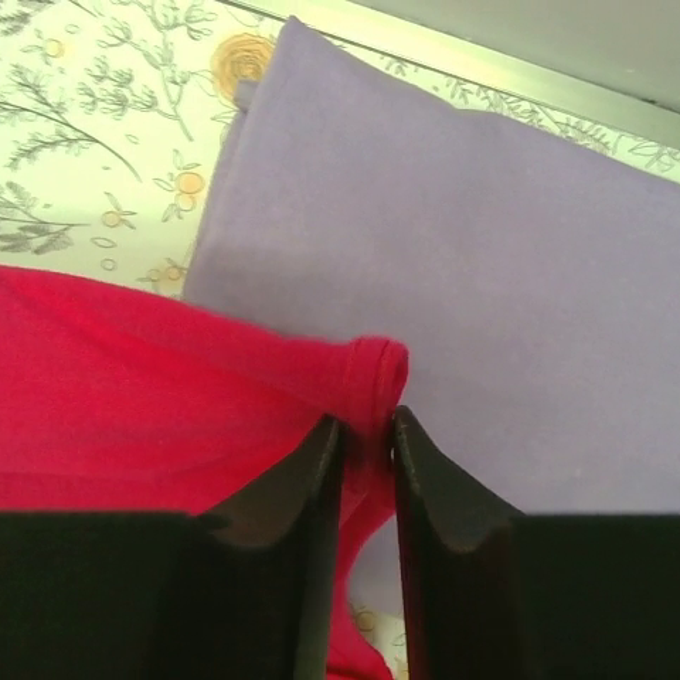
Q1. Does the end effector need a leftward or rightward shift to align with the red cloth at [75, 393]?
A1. Left

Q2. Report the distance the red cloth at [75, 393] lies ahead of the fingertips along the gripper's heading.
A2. 3.9 centimetres

